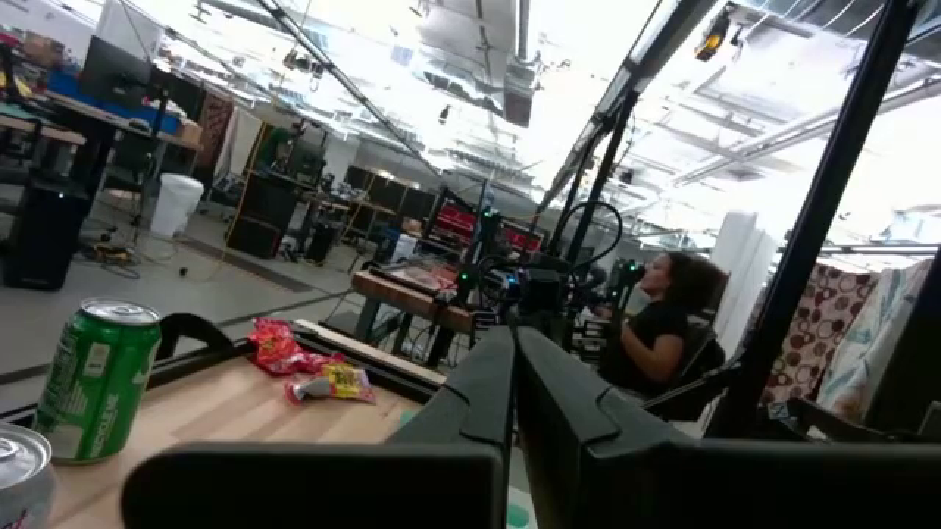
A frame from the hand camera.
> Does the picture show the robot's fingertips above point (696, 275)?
No.
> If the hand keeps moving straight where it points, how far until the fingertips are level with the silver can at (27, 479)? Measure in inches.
Approx. 2.3in.
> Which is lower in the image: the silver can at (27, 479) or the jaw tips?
In the image, the silver can at (27, 479) appears lower than the jaw tips.
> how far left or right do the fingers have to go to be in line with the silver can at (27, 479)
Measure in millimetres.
Roughly 195mm left for the silver can at (27, 479).
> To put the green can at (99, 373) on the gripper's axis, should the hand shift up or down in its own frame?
The gripper should go down.
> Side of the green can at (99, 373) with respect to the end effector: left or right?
It's left for the green can at (99, 373).
